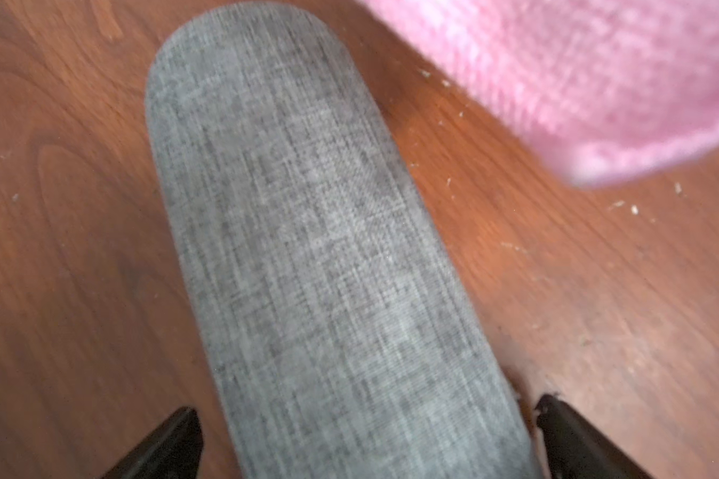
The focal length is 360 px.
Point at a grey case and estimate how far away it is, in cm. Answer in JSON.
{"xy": [313, 242], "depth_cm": 8.3}
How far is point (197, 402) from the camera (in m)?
0.11
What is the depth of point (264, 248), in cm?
8.3
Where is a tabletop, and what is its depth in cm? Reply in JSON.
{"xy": [9, 159], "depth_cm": 13.1}
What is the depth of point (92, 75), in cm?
13.4
